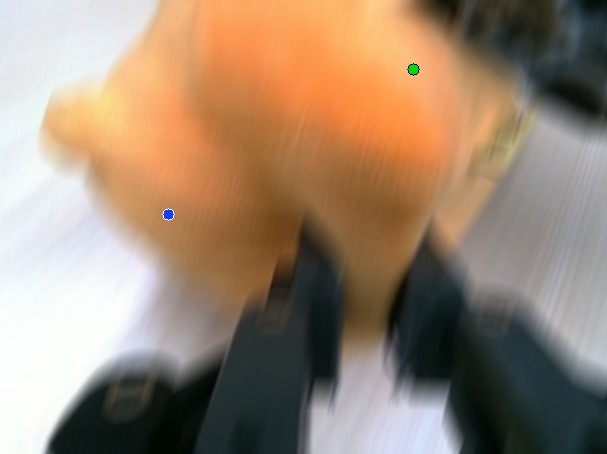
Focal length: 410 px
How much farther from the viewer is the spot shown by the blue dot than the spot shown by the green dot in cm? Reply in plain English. The spot shown by the blue dot sits deeper in the scene than the spot shown by the green dot, by 2.5 centimetres.
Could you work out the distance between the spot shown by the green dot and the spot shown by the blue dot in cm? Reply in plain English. The Euclidean distance from the spot shown by the green dot to the spot shown by the blue dot measures 6.3 centimetres.
